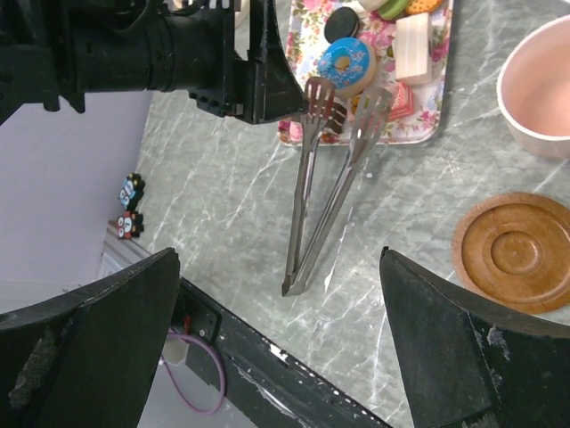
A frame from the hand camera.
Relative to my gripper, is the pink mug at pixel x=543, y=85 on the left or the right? Right.
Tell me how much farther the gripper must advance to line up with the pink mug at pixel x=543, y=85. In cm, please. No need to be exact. Approximately 20cm.
